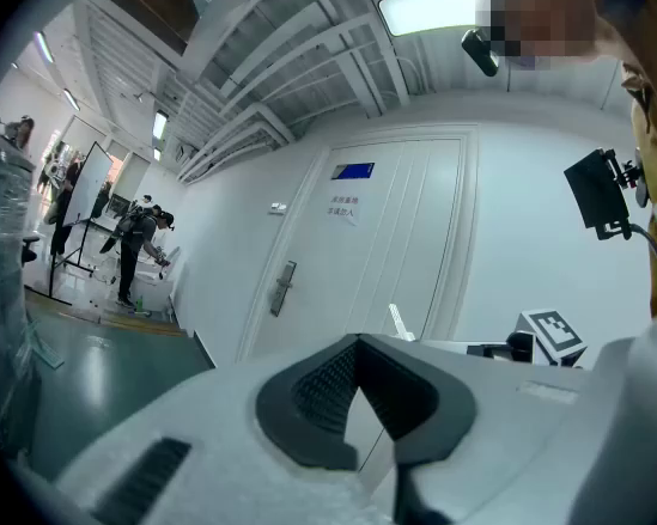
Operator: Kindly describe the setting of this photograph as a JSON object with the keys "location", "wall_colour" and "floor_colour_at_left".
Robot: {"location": "indoors", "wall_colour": "white", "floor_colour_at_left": "green"}
Operator: Need depth of the point at column 498, row 184 from the camera. In mm, please. Roughly is fine. Answer in JSON.
Robot: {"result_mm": 531}
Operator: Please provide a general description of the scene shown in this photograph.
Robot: The photograph shows a wide-angle, distorted view of a bright indoor space with white walls, a closed white panelled door and exposed pipes or ducts along the ceiling. Dark gripper jaws on a pale device fill the foreground, and a cube bearing a black-and-white square marker sits to the right. On the left, a person in dark trousers bends forward near a whiteboard on a stand, with other figures further back.
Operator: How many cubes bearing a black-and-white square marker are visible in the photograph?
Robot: One cube
